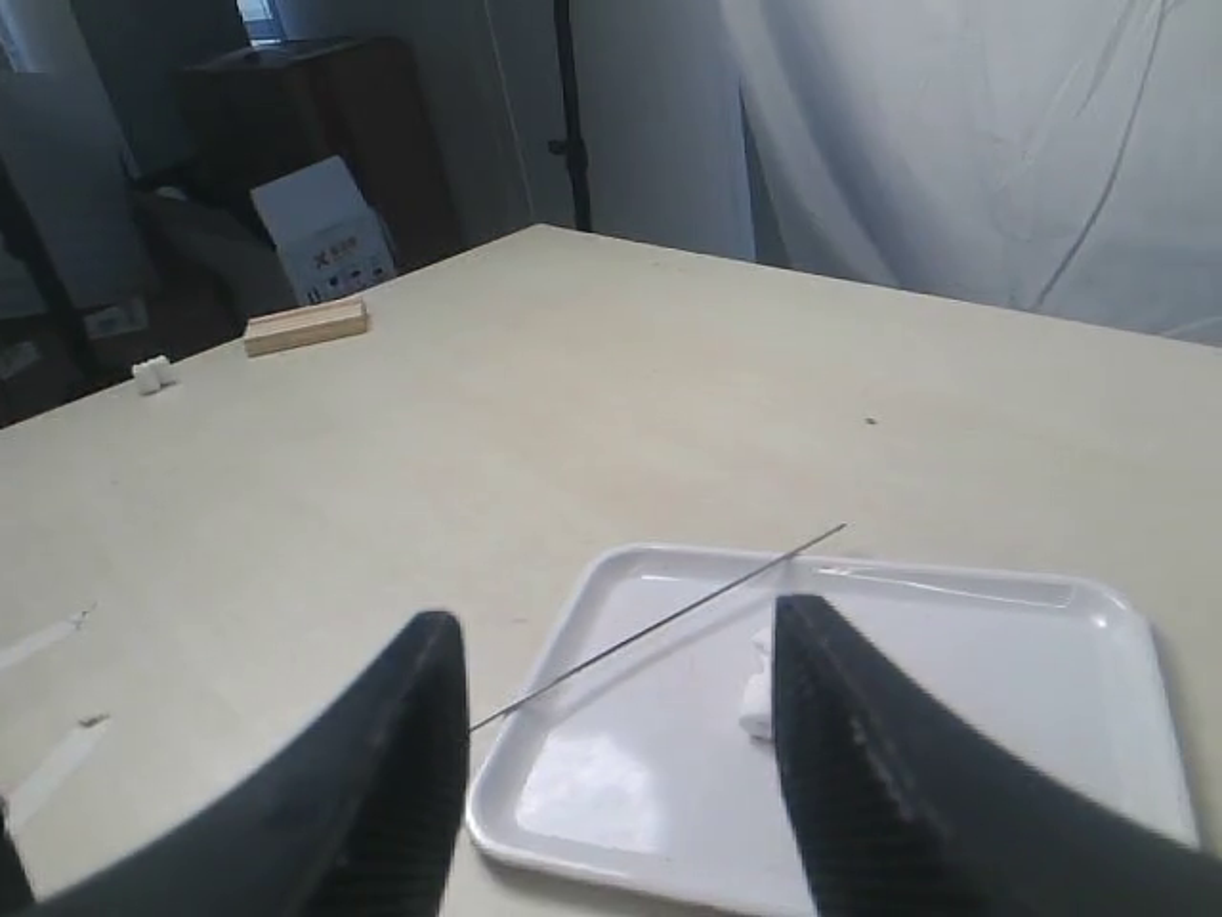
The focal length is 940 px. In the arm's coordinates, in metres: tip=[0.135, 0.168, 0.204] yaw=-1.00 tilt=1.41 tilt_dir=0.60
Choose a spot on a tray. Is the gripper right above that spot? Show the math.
Tray: pixel (1047, 688)
Spot straight below the gripper: below the image
Error right in the image: about 0.153 m
Error up in the image: about 0.197 m
Image right, in the arm's axes = (cos(yaw), sin(yaw)) = (cos(-1.00), sin(-1.00)) = (0.540, -0.841)
Image up, in the arm's axes = (-sin(yaw), cos(yaw)) = (0.841, 0.540)
Move = error right * image right + error up * image up = 0.153 * (0.540, -0.841) + 0.197 * (0.841, 0.540) = (0.248, -0.022) m
New position = tip + move = (0.135, 0.168) + (0.248, -0.022) = (0.383, 0.146) m
Length of the move = sqrt(0.248^2 + (-0.022)^2) = 0.249 m
Lined up (within 0.02 m)? 0.249 >= 0.02, so no
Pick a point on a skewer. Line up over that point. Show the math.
Skewer: pixel (688, 608)
Spot straight below the gripper: below the image
Error right in the image: about 0.009 m
Error up in the image: about 0.276 m
Image right, in the arm's axes = (cos(yaw), sin(yaw)) = (cos(-1.00), sin(-1.00)) = (0.540, -0.841)
Image up, in the arm's axes = (-sin(yaw), cos(yaw)) = (0.841, 0.540)
Move = error right * image right + error up * image up = 0.009 * (0.540, -0.841) + 0.276 * (0.841, 0.540) = (0.237, 0.141) m
New position = tip + move = (0.135, 0.168) + (0.237, 0.141) = (0.372, 0.309) m
Length of the move = sqrt(0.237^2 + 0.141^2) = 0.276 m
Lined up to begin with (within 0.02 m)? 0.276 >= 0.02, so no
